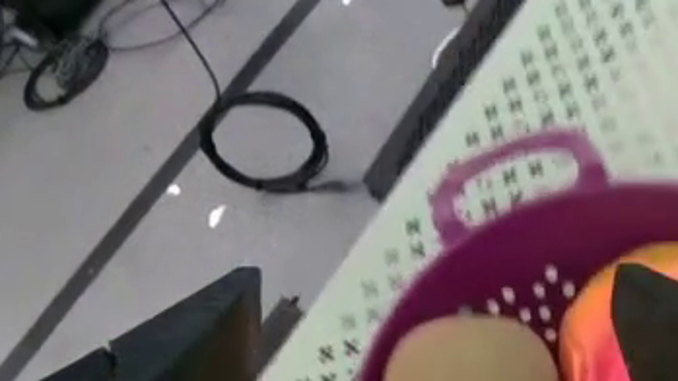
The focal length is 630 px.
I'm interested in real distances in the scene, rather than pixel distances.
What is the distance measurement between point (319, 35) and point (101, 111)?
71.8 centimetres

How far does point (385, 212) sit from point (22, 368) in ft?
5.32

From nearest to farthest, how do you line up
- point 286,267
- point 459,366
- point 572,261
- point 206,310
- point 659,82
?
point 206,310 → point 459,366 → point 572,261 → point 659,82 → point 286,267

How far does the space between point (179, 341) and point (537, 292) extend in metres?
0.14

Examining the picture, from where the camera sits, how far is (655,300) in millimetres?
90

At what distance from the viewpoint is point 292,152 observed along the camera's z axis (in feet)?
5.20

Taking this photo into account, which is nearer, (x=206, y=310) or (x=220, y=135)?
(x=206, y=310)

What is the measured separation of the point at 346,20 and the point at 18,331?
3.912ft

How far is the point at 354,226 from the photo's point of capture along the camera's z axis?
4.689ft

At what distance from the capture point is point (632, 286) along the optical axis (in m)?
0.10

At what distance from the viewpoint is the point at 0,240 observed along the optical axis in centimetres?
186.0

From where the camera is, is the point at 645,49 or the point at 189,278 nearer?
the point at 645,49

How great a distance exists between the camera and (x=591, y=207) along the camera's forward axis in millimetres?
175

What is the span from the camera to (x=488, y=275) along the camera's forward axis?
7.33 inches

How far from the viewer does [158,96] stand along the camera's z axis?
6.180 feet

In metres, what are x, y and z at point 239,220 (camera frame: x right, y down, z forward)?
(-0.240, 0.073, 1.565)

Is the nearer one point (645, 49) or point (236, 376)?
point (236, 376)

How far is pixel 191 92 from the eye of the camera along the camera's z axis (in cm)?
183.4

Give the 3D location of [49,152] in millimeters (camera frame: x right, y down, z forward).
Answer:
(-873, -116, 1952)

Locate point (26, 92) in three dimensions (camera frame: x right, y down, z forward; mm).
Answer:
(-1026, -324, 2120)

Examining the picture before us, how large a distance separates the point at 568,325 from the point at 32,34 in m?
2.36

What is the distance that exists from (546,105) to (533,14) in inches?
2.11

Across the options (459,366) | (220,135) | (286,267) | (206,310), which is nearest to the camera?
(206,310)
